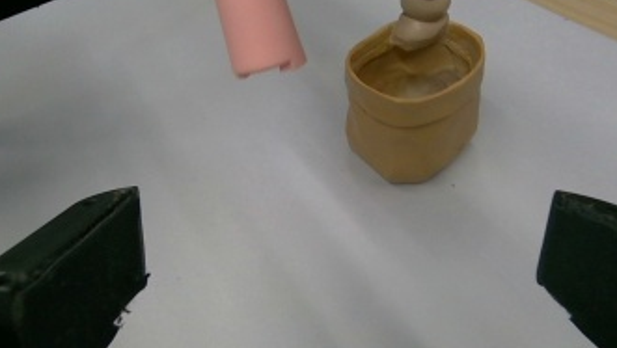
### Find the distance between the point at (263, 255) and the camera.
24.7 centimeters from the camera.

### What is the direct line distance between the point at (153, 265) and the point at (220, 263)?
Approximately 4.3 centimeters.

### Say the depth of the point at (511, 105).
29.5 centimeters from the camera.

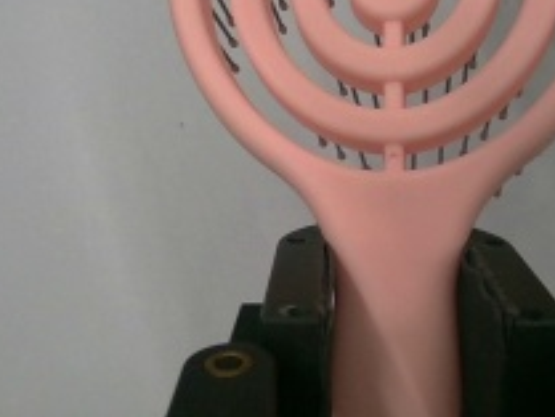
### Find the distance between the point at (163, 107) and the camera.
20.3 centimeters from the camera.

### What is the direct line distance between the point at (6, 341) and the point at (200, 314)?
Approximately 5.9 centimeters.

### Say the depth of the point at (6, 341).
18.3 centimeters from the camera.

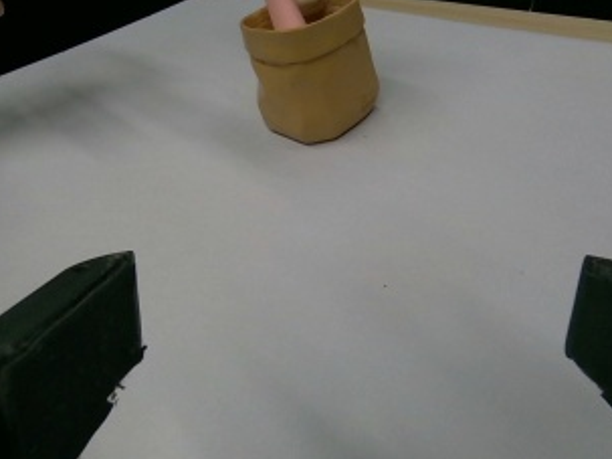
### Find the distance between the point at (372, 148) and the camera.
28.3 centimeters from the camera.

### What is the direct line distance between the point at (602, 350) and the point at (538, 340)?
Approximately 10.7 centimeters.

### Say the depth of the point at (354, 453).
15.3 centimeters from the camera.

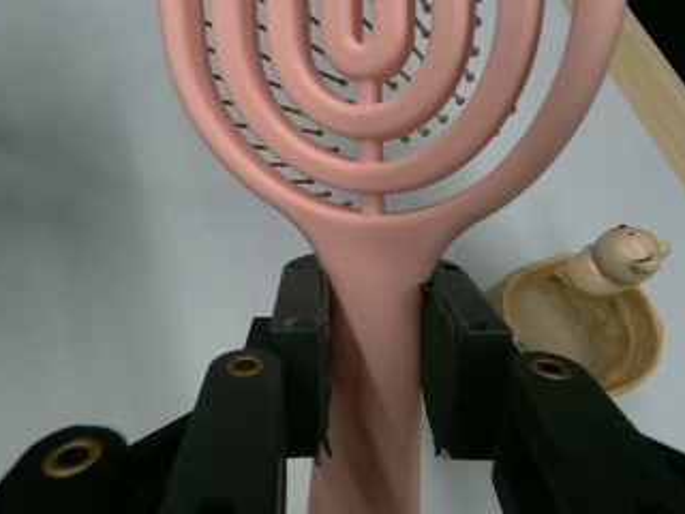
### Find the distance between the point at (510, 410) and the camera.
6.7 centimeters from the camera.

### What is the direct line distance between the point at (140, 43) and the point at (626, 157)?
Approximately 36.5 centimeters.

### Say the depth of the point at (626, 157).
35.8 centimeters from the camera.

